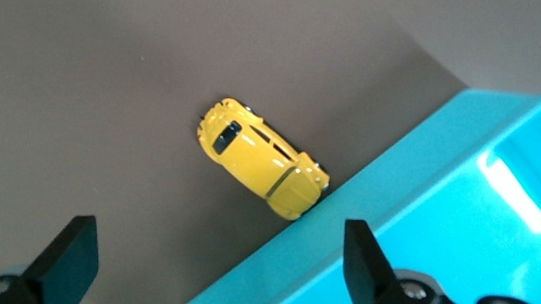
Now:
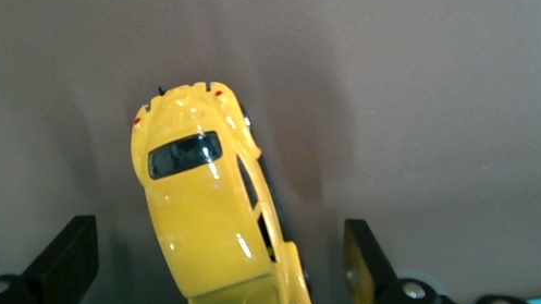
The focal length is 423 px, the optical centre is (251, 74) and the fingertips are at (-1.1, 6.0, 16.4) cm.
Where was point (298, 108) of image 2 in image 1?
[269, 89]
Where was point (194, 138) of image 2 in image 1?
[227, 128]
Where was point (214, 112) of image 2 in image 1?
[230, 112]
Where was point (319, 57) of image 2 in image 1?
[264, 60]
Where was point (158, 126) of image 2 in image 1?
[209, 133]
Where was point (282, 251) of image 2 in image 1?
[298, 157]
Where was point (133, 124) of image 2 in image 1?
[198, 138]
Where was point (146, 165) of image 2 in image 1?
[214, 151]
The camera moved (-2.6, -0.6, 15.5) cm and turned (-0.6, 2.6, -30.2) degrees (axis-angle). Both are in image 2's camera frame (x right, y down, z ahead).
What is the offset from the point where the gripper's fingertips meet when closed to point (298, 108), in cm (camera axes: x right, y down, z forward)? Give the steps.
Same point in image 1: (269, 89)
Lens distortion: small
Corrected for the turn = (269, 89) rotated by (0.6, -2.6, 30.2) degrees = (242, 87)
Parallax in x = 242 - 298 = -56 px
Pixels from centre = 242 - 251 = -9 px
Depth = (focal length * move right - pixels from centre * move ahead) / parallax = (423 * (-2.6) - (-9) * 15.5) / (-56) = (-1099.8 - (-139.5)) / (-56) = -960.3 / (-56) = 17.1 cm
Right of the camera = (x - centre x) * depth / focal length = (298 - 251) * 17.1 / 423 = 1.9 cm
Down from the camera = (y - centre y) * depth / focal length = (108 - 74) * 17.1 / 423 = 1.4 cm
From the fingertips = (right, down, depth) - fingertips = (1.9, 1.4, 17.1) - (-1.1, 6.0, 16.4) = (3.0, -4.6, 0.7) cm
Between the fingers? no
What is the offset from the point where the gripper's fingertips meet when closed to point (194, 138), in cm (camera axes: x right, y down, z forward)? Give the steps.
Same point in image 1: (227, 128)
Lens distortion: small, but the parallax is too slight for a reliable depth
Depth: about 14.5 cm
Right of the camera = (x - centre x) * depth / focal length = (194 - 251) * 14.5 / 423 = -2.0 cm
Down from the camera = (y - centre y) * depth / focal length = (138 - 74) * 14.5 / 423 = 2.2 cm
From the fingertips = (right, down, depth) - fingertips = (-2.0, 2.2, 14.5) - (-1.1, 6.0, 16.4) = (-0.9, -3.8, -1.9) cm
Between the fingers? no
